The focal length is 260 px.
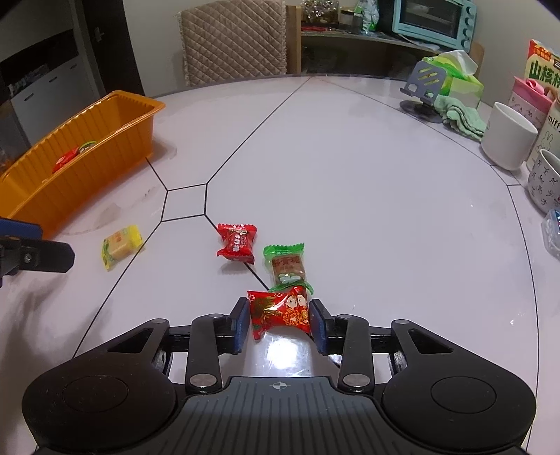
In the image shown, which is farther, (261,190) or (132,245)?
(261,190)

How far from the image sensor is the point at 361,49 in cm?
104.2

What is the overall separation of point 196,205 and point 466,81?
0.546m

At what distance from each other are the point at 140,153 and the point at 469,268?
15.37 inches

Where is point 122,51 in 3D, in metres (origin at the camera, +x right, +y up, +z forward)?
(-1.684, 2.028, 1.850)

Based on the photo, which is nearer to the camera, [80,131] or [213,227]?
[213,227]

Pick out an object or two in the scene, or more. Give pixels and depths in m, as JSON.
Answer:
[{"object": "green candy", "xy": [285, 266], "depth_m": 0.180}, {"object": "red foil packet", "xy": [280, 312], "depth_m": 0.143}]

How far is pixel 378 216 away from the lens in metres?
0.229

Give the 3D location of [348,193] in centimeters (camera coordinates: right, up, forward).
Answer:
(6.7, 4.7, 24.8)

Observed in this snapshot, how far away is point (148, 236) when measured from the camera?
0.736 ft

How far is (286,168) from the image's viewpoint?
0.900 ft

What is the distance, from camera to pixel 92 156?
225 mm

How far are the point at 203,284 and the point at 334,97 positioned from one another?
1.258 feet

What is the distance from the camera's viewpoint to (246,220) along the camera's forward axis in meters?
0.230

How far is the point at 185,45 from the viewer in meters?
0.782

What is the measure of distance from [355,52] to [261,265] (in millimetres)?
1379

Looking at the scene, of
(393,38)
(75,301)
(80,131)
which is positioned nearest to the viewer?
(75,301)

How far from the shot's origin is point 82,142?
33.0 centimetres
